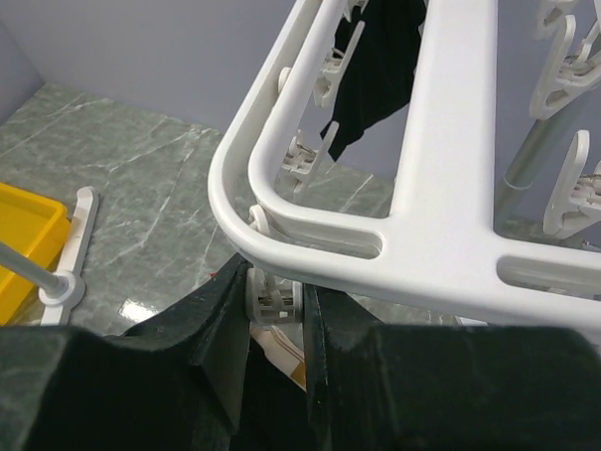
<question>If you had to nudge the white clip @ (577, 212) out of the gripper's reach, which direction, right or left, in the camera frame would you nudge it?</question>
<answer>Right</answer>
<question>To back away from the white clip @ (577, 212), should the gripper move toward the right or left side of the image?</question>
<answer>Left</answer>
